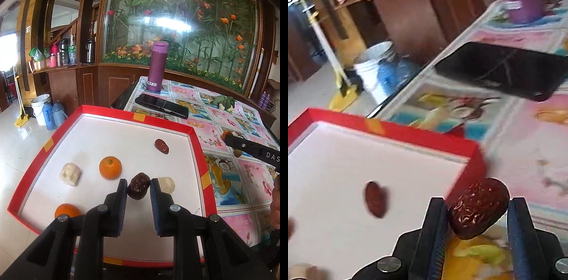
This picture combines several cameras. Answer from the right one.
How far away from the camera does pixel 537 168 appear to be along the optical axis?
224 mm

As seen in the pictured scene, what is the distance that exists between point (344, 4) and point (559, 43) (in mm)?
1771

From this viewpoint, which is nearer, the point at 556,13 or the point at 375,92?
the point at 556,13

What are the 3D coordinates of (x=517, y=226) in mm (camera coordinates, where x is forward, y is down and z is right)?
(98, 30, 30)

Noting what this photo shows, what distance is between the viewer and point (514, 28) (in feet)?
1.449

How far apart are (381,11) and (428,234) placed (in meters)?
1.754

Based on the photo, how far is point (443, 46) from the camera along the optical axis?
156.1 cm

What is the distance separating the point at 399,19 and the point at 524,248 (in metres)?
1.697

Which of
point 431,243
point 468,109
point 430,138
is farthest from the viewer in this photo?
point 468,109

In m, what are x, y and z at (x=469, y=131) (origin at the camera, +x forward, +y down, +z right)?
(0.294, -0.008, 0.040)

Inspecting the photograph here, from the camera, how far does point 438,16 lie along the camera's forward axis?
144.8 cm

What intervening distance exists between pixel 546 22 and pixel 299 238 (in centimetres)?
43.0

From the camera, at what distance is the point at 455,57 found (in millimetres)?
394

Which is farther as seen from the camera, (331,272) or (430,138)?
(430,138)

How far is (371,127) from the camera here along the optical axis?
31.3cm

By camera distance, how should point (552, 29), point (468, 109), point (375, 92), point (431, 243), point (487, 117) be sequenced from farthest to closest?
point (375, 92) > point (552, 29) > point (468, 109) > point (487, 117) > point (431, 243)

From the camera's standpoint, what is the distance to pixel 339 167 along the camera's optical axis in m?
0.308

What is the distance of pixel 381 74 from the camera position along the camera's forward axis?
5.799 ft

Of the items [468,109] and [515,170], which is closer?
[515,170]

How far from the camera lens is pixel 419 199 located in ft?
0.788

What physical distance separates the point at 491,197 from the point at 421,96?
0.263 meters

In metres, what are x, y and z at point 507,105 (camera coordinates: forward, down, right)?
(0.300, -0.035, 0.079)

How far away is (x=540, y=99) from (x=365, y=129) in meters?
0.182
